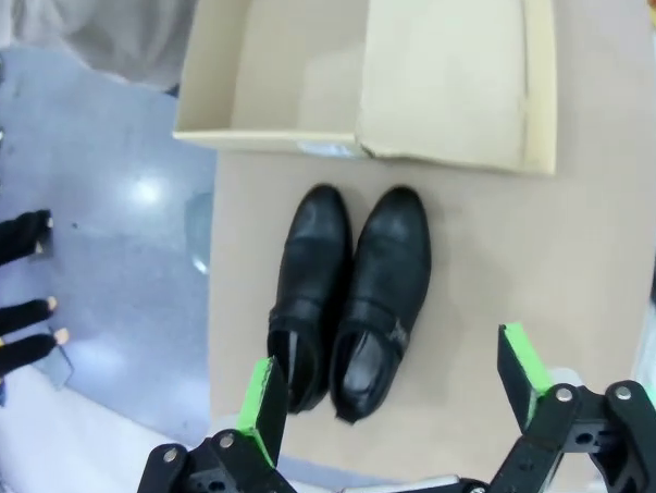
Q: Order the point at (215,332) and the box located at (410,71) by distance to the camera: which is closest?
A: The box located at (410,71).
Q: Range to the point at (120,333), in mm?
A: About 1795 millimetres.
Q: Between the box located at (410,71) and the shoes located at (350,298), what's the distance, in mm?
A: About 241 millimetres.
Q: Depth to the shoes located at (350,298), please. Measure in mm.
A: About 415 millimetres.
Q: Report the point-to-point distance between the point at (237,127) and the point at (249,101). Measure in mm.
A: About 40 millimetres.
